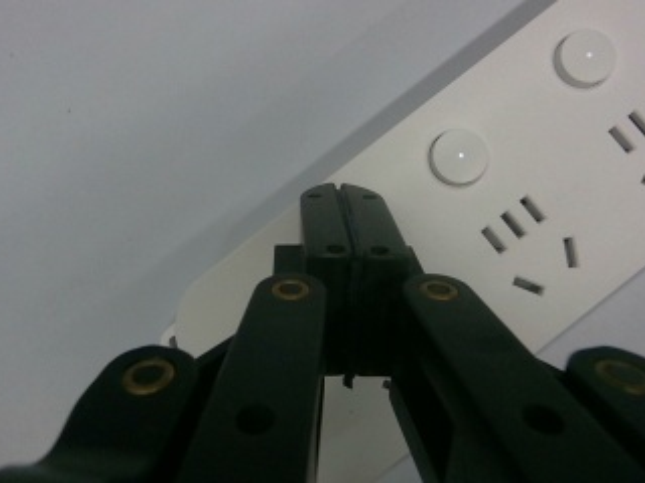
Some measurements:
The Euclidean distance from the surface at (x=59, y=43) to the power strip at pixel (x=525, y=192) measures 16.1 centimeters.
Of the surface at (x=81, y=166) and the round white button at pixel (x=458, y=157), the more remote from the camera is the surface at (x=81, y=166).
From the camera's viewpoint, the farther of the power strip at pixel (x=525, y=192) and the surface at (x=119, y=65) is the surface at (x=119, y=65).
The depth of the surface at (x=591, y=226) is 11.2 centimeters.
